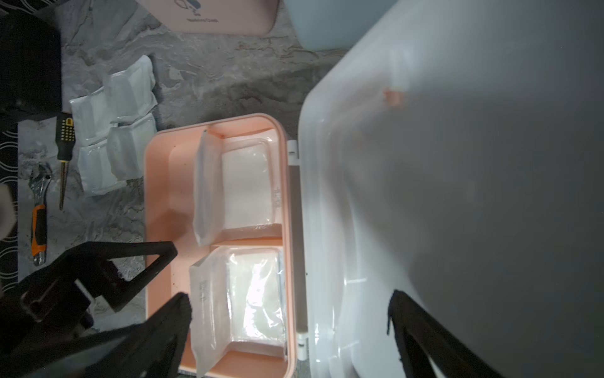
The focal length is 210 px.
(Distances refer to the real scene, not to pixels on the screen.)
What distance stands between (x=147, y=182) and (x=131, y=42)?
0.34 metres

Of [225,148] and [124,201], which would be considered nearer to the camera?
[225,148]

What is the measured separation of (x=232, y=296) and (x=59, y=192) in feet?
1.58

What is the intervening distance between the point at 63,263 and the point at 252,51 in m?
0.34

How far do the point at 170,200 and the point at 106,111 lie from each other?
30.6cm

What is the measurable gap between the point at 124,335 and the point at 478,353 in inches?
9.18

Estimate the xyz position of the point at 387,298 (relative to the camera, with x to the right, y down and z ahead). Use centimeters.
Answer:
(8.5, 9.4, 18.9)

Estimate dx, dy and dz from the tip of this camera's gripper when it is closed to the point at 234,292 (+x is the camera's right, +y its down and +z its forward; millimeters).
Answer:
(-62, 56, 130)

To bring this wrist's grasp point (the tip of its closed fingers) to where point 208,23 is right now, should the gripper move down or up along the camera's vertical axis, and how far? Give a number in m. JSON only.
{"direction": "up", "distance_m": 0.285}

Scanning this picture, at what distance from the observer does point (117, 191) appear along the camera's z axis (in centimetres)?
39.8

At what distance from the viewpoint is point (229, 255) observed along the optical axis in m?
0.23

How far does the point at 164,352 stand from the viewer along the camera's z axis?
8.1 centimetres

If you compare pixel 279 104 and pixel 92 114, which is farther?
pixel 92 114

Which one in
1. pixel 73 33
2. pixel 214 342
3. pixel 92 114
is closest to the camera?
pixel 214 342

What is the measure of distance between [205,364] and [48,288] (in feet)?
0.48

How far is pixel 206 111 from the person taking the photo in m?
0.36

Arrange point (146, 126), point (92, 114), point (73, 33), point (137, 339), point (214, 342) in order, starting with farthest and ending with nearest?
point (73, 33)
point (92, 114)
point (146, 126)
point (214, 342)
point (137, 339)

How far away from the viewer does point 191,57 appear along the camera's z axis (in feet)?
1.21

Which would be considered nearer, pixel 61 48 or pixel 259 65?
pixel 259 65

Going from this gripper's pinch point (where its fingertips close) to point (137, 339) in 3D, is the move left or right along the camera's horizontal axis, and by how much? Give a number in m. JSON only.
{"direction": "left", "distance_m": 0.051}

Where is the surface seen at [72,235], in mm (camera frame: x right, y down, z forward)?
(-441, 95, 423)

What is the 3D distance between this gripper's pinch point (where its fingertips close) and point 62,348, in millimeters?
137

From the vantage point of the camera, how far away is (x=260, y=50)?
1.102ft

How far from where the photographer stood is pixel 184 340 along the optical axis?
0.09 m

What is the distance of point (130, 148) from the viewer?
0.39 metres

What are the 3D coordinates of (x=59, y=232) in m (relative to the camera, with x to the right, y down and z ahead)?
(-0.477, 0.092, 0.433)

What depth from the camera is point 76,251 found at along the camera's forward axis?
7.84 inches
